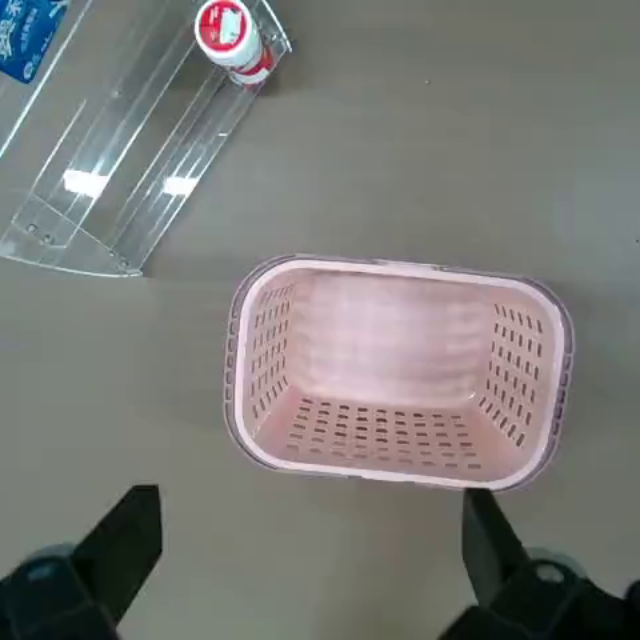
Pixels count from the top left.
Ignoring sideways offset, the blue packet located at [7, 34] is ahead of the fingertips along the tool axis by 22.7 centimeters.
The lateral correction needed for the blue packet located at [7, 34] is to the left.
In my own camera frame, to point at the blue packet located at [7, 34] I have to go up.
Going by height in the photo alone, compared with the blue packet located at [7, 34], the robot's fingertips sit lower.
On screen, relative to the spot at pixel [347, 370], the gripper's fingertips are lower.
